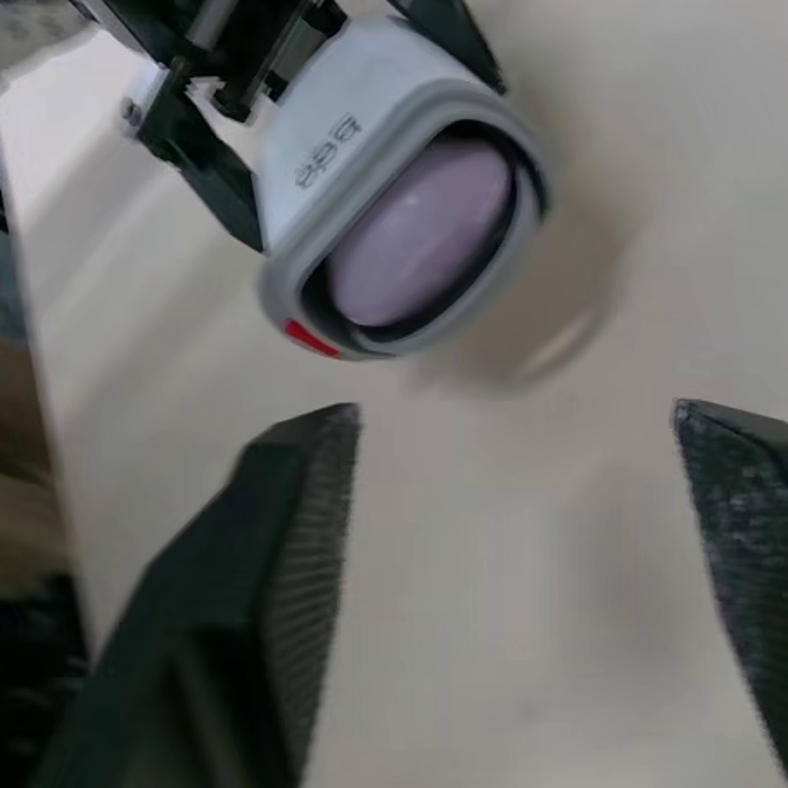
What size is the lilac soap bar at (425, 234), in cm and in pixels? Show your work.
Actual size ≈ 4.7 cm
Opposite edges: (349, 318), (504, 149)
Size in the image = √((504 - 349)² + (318 - 149)²) = 229 px
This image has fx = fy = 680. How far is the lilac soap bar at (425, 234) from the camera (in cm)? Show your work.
Distance = focal length · actual size / size in the image = 680 · 4.7 / 229 = 14.0 cm
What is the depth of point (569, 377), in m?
0.147
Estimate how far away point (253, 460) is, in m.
0.076
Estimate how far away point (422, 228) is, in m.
0.134
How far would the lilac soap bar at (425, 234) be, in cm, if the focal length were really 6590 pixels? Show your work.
Distance = focal length · actual size / size in the image = 6590 · 4.7 / 229 = 135.3 cm
